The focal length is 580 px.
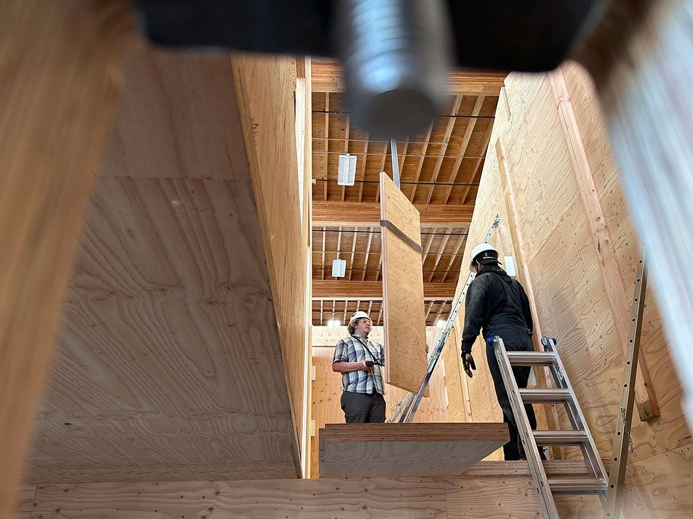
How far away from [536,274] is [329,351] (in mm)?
4093

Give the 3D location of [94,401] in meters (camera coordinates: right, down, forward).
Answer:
(-0.88, 0.50, 2.04)

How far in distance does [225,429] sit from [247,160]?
1.58 meters

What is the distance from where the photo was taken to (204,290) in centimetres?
140

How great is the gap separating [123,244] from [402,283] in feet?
11.1

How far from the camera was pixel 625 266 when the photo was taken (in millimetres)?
2912

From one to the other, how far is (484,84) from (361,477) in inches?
206

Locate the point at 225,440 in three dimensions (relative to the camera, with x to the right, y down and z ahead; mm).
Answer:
(-499, 748, 2419)

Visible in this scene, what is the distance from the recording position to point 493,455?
16.8ft

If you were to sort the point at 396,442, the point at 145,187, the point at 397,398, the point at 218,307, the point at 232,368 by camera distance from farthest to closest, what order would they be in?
the point at 397,398 → the point at 396,442 → the point at 232,368 → the point at 218,307 → the point at 145,187

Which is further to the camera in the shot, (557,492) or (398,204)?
(398,204)

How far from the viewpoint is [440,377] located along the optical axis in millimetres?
7948

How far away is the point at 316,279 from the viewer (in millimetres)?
13050

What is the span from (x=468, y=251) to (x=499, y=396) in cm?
248

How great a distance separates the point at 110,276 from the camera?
136cm

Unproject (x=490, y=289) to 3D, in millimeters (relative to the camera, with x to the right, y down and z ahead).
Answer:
(993, 204, 4022)

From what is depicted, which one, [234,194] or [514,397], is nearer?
[234,194]

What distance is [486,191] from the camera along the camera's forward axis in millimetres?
5661

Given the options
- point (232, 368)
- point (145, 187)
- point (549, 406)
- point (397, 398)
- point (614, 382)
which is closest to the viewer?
point (145, 187)

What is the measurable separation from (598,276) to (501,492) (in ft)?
4.14

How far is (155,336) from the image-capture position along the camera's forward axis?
162 centimetres

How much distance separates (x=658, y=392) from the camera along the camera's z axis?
2.59 metres

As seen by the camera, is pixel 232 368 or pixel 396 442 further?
pixel 396 442
